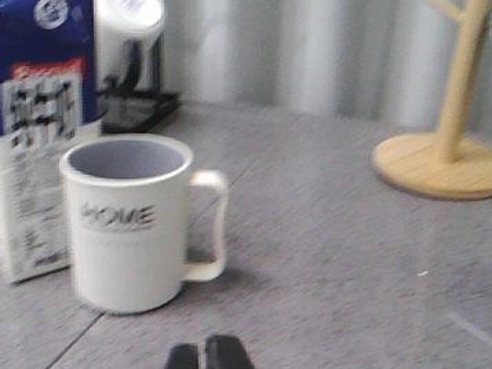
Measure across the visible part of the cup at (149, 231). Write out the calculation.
Actual span ~ 11.6 cm
Endpoints: (139, 135), (158, 306)
Span in pixels = sqrt((158 - 139)**2 + (306 - 135)**2) = 172 px
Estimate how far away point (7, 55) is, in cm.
41.0
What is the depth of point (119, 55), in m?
0.68
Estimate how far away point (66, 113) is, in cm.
44.6
